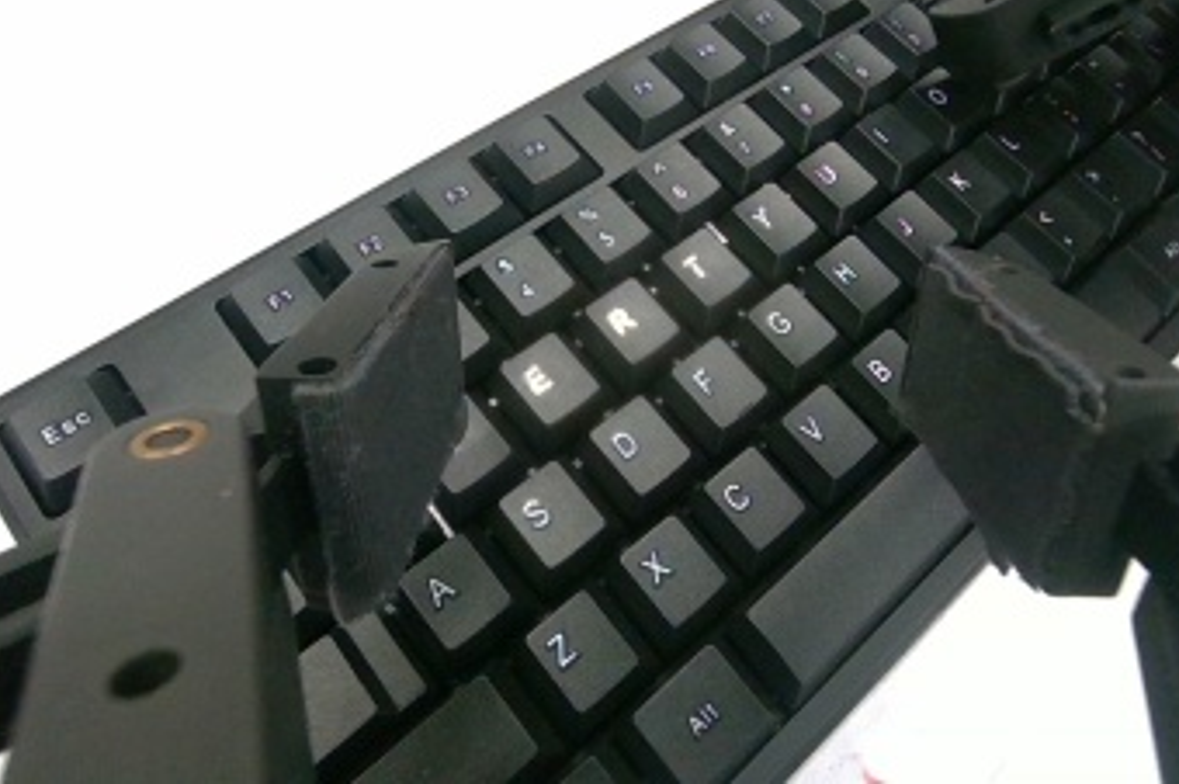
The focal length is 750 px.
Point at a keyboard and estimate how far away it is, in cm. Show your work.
Position in the image: (691, 216)
Endpoints: (568, 84), (892, 665)
Apparent size = √((892 − 568)² + (665 − 84)²) = 665 px
Physical size ≈ 13.1 cm
Depth = focal length × physical size / apparent size = 750 × 13.1 / 665 = 14.8 cm
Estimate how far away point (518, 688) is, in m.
0.114
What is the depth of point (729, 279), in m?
0.144
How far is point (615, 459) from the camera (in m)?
0.127
